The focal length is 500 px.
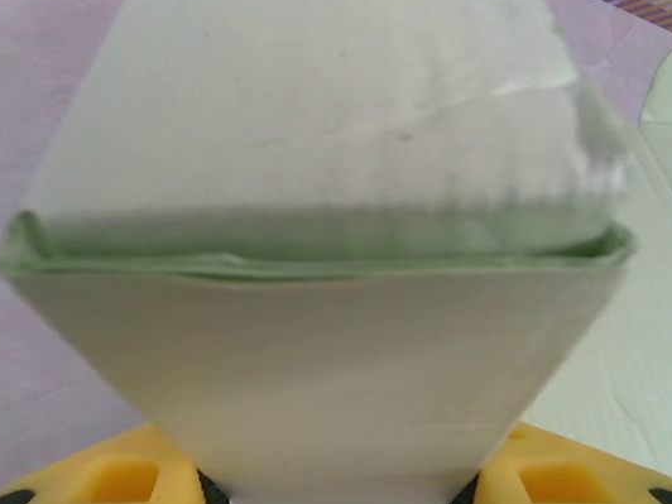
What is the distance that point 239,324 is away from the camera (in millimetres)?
50

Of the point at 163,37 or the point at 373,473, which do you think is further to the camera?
the point at 373,473

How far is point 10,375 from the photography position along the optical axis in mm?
175

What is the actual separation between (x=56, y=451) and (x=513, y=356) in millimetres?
170

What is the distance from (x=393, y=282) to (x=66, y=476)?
5.5 centimetres

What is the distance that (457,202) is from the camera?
44 millimetres

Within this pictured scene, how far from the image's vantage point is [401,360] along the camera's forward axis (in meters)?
0.054

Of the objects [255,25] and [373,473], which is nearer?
[255,25]

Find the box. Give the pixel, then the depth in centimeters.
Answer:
(318,363), 5.5 centimeters

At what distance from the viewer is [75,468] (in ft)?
0.227

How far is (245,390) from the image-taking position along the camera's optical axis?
5.9 cm

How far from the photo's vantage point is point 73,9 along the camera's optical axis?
28.0cm

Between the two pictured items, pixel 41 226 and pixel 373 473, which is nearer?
pixel 41 226

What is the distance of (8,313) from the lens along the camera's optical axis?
0.608 feet

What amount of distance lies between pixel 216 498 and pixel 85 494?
2.2 cm

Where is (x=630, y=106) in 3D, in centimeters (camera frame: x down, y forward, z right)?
(-10.5, 35.3, 21.3)

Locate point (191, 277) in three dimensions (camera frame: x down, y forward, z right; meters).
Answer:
(0.002, 0.045, -0.013)

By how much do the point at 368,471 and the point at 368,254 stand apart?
4.6 centimetres
